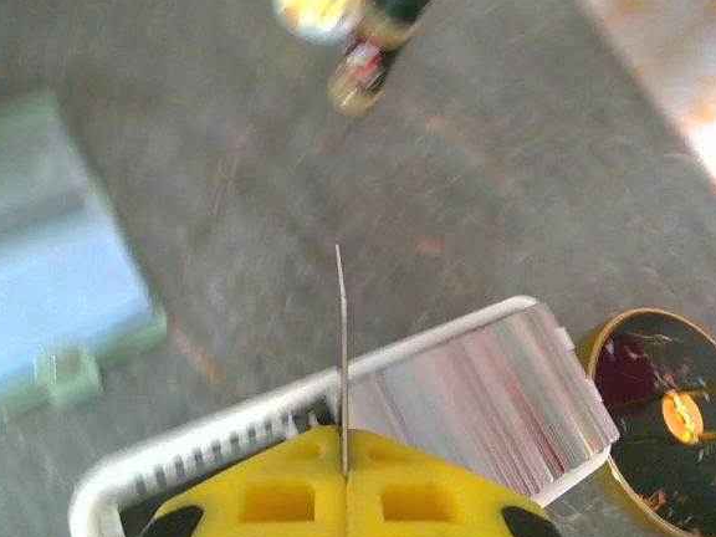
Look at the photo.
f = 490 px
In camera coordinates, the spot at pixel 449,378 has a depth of 25cm.
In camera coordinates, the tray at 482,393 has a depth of 25cm.
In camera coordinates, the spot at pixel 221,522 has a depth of 6cm.
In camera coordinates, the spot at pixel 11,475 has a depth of 22cm.
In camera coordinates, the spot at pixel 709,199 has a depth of 47cm.
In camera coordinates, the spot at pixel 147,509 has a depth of 22cm.
